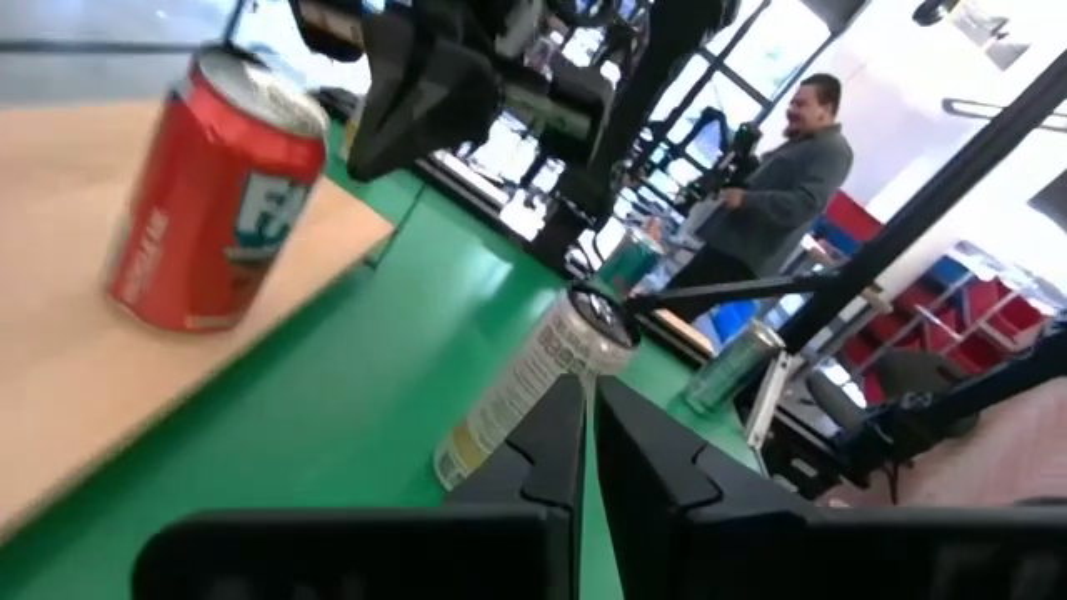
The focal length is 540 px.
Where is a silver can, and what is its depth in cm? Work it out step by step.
Position in the image: (736, 367)
Edges: (693, 407), (774, 331)
Span in the image = √((774 - 693)² + (407 - 331)²) = 111 px
Real span ≈ 14.9 cm
Distance = focal length × real span / span in the image = 540 × 14.9 / 111 = 72.5 cm
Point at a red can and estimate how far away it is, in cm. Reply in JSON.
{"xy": [235, 160], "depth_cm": 22.9}
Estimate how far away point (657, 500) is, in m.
0.065
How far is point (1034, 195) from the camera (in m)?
4.151
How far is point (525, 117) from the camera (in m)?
0.290
